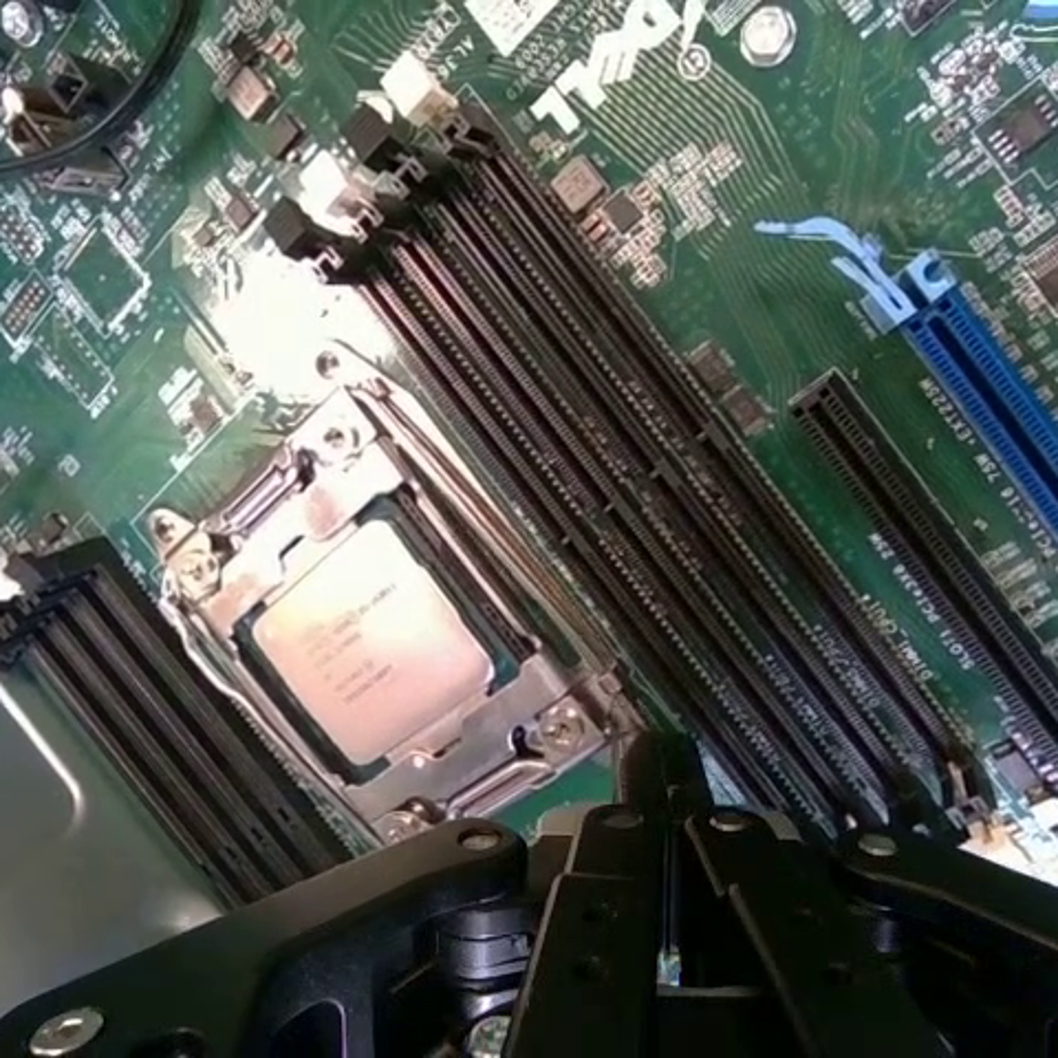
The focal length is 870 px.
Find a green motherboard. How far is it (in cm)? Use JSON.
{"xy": [803, 175], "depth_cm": 13.3}
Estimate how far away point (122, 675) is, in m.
0.196
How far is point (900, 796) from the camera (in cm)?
14.8
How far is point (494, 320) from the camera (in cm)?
15.1
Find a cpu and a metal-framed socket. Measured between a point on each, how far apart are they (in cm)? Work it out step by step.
Cpu: at (369, 644), depth ≈ 16.9 cm
Metal-framed socket: at (541, 717), depth ≈ 16.4 cm
Offset in the image plane ≈ 3.6 cm
Depth offset = 16.9 - 16.4 = 0.5 cm
Distance = √(offset in the image plane² + depth offset²) = √(3.6² + 0.5²) = 3.6 cm
